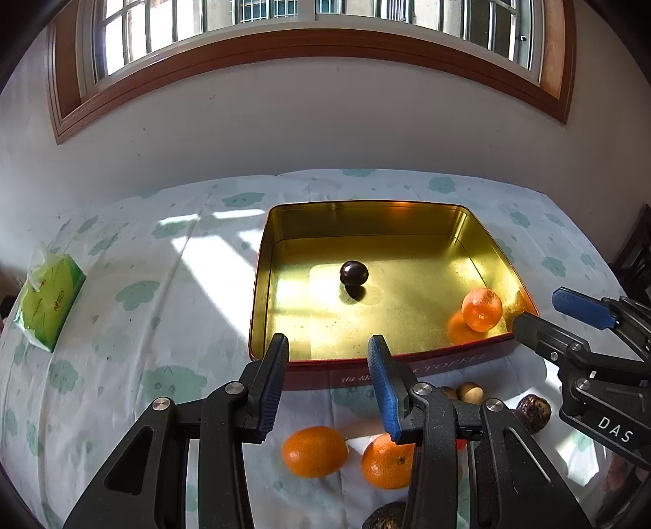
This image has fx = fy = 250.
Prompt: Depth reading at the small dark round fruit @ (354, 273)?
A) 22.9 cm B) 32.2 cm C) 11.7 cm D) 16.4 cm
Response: A

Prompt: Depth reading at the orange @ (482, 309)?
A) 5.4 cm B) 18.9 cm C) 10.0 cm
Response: B

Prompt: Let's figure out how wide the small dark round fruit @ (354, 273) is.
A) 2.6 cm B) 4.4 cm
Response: A

